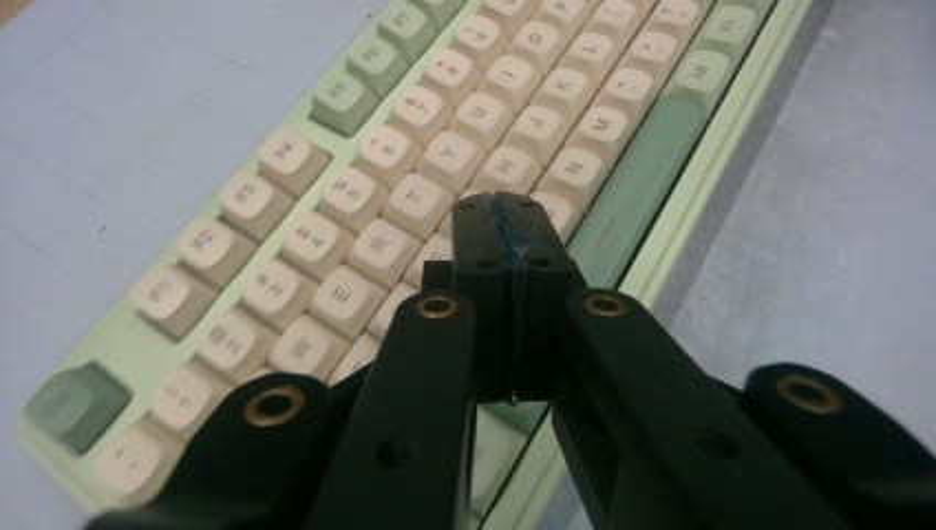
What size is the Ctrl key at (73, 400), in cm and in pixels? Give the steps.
Actual size ≈ 1.9 cm
Opposite edges: (49, 380), (105, 427)
Apparent size = √((105 - 49)² + (427 - 380)²) = 73 px
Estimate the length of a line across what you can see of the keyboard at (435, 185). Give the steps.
Actual size ≈ 24.6 cm
Opposite edges: (108, 314), (786, 48)
Apparent size = √((786 - 108)² + (314 - 48)²) = 728 px
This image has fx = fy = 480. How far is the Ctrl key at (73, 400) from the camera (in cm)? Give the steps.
Distance from the camera = focal length · actual size / apparent size = 480 · 1.9 / 73 = 12.5 cm
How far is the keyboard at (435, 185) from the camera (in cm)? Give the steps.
Distance from the camera = focal length · actual size / apparent size = 480 · 24.6 / 728 = 16.2 cm
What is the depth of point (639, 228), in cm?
14.0
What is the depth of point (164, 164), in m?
0.214
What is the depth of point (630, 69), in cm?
16.2
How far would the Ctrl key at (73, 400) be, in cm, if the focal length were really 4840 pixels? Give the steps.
Distance from the camera = focal length · actual size / apparent size = 4840 · 1.9 / 73 = 126.0 cm
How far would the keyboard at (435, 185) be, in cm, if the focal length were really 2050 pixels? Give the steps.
Distance from the camera = focal length · actual size / apparent size = 2050 · 24.6 / 728 = 69.3 cm
